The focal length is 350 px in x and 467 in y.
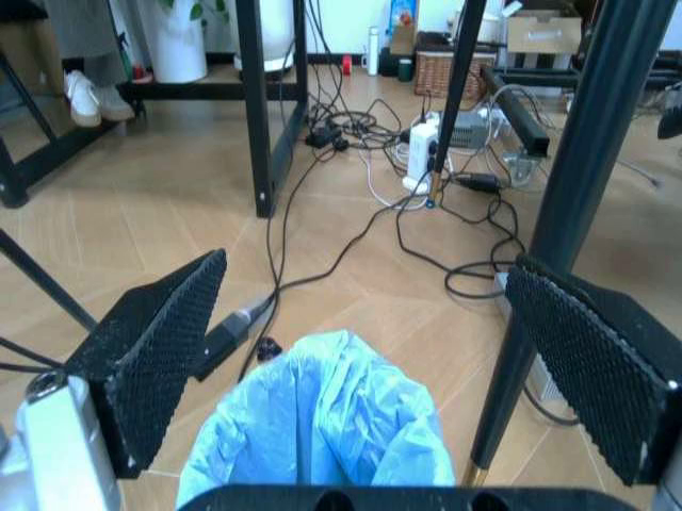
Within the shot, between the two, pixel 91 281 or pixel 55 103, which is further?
pixel 55 103

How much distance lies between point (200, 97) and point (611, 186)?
5.706 ft

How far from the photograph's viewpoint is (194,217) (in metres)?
1.100

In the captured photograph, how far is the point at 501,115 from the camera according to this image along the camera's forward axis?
1.692 metres

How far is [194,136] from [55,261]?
2.517ft

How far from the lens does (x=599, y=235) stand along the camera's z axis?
3.335 feet

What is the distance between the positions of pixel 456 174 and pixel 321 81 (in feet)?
4.175

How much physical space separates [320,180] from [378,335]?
631 millimetres

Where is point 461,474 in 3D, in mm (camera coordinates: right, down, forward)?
(198, 263, 561)

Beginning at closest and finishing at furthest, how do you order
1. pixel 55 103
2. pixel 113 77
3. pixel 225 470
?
1. pixel 225 470
2. pixel 113 77
3. pixel 55 103

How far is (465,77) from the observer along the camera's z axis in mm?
912

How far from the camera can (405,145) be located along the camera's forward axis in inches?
58.28

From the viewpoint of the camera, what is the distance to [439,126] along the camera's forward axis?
1.482m

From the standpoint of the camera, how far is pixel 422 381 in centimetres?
67.9

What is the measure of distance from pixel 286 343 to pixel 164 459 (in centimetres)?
27.2

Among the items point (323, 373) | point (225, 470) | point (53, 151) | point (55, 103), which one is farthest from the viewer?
point (55, 103)

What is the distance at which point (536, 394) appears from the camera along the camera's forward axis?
65.3cm

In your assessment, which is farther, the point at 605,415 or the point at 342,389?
the point at 342,389

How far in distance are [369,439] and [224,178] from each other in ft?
3.631

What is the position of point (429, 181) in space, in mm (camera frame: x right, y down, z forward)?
(305, -198, 1172)

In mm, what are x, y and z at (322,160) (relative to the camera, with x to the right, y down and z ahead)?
(-72, -299, 1391)

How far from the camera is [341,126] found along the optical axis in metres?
1.623

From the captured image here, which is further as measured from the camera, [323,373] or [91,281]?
[91,281]
